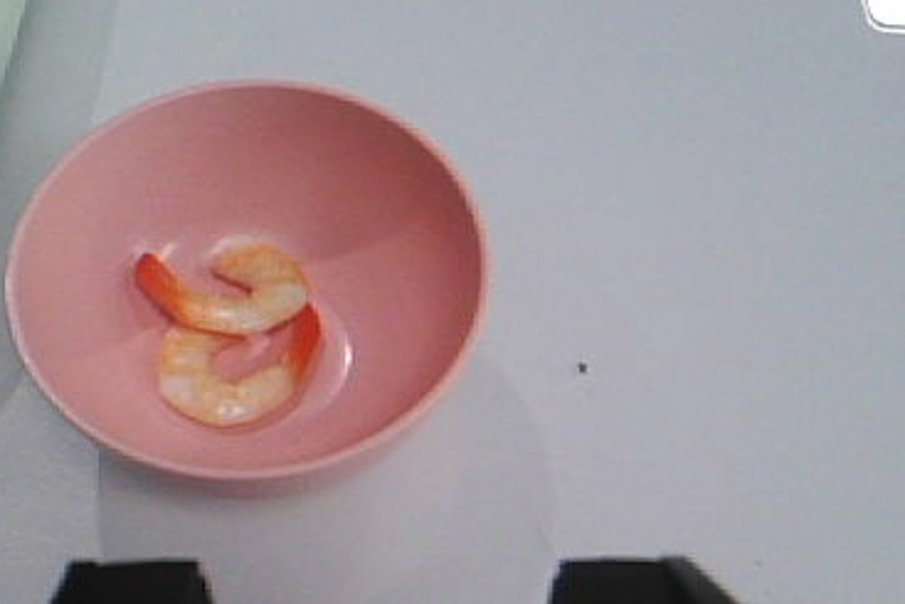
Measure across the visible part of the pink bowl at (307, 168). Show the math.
True size ≈ 13.2 cm
Edges: (8, 281), (484, 281)
Size in the image = 484 − 8 = 476 px
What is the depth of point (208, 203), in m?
0.39
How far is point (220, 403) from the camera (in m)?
0.37
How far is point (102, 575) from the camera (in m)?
0.11
